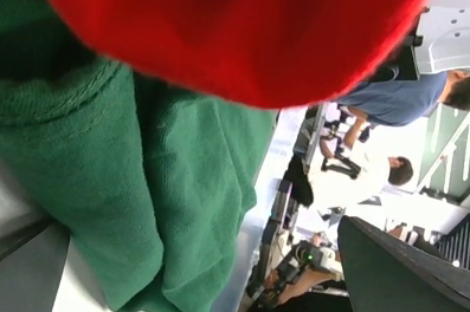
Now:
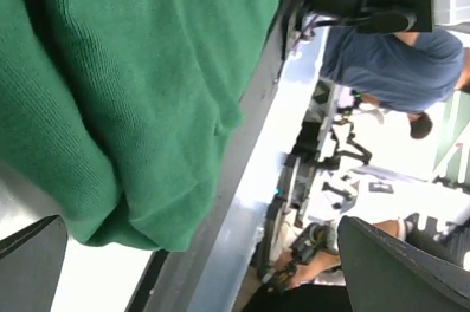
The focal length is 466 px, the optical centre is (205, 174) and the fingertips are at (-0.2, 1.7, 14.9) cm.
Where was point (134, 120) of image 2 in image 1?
[189, 210]
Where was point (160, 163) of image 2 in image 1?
[197, 242]
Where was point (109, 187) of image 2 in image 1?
[156, 264]
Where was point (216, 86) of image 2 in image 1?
[239, 176]
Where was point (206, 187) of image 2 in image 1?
[228, 261]
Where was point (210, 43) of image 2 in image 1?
[234, 138]
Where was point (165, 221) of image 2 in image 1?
[191, 291]
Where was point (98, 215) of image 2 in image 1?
[137, 286]
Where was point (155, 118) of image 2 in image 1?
[201, 207]
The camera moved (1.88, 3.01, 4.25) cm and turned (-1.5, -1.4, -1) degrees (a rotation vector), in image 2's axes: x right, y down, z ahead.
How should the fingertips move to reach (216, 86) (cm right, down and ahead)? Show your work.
Same point in image 1: (239, 176)
Lens distortion: small
With the camera's turn undone = (239, 176) rotated by (1.5, 1.4, 1) degrees = (251, 164)
Shift in y = 164 - 86 = 78 px
Pixels from centre = 164 - 174 = -10 px
Depth = (focal length · move down - pixels from centre · move ahead) / shift = (466 · 3.01 - (-10) · 4.25) / 78 = (1402.66 - (-42.5)) / 78 = 1445.16 / 78 = 18.5 cm
Right of the camera = (x - centre x) · depth / focal length = (216 - 205) · 18.5 / 466 = 0.4 cm
Down from the camera = (y - centre y) · depth / focal length = (86 - 174) · 18.5 / 466 = -3.5 cm
From the fingertips = (right, down, depth) - fingertips = (0.4, -3.5, 18.5) - (-0.2, 1.7, 14.9) = (0.6, -5.2, 3.6) cm
If I closed now, would that point be between the fingertips? no
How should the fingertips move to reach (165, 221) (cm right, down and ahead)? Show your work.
Same point in image 1: (191, 291)
Lens distortion: small
With the camera's turn undone = (191, 291) rotated by (1.5, 1.4, 1) degrees = (201, 278)
Shift in y = 278 - 221 = 57 px
Pixels from centre = 278 - 174 = 104 px
Depth = (focal length · move down - pixels from centre · move ahead) / shift = (466 · 3.01 - 104 · 4.25) / 57 = (1402.66 - 442) / 57 = 960.66 / 57 = 16.9 cm
Right of the camera = (x - centre x) · depth / focal length = (165 - 205) · 16.9 / 466 = -1.5 cm
Down from the camera = (y - centre y) · depth / focal length = (221 - 174) · 16.9 / 466 = 1.7 cm
From the fingertips = (right, down, depth) - fingertips = (-1.5, 1.7, 16.9) - (-0.2, 1.7, 14.9) = (-1.3, 0.0, 2.0) cm
If I closed now, would that point be between the fingertips? maybe
